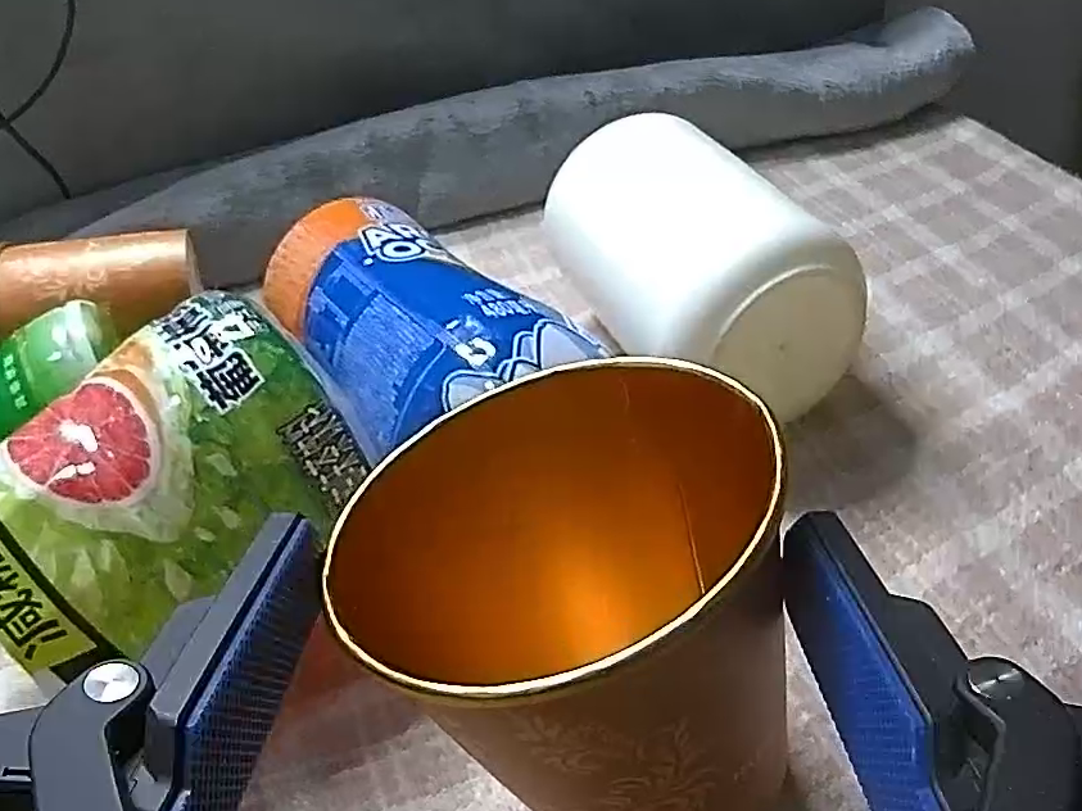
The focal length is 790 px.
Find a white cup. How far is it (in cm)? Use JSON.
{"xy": [687, 253], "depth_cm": 20.7}
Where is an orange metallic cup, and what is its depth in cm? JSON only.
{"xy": [137, 276], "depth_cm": 25.8}
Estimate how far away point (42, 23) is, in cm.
28.0
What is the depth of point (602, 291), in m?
0.234
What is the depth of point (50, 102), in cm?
30.0
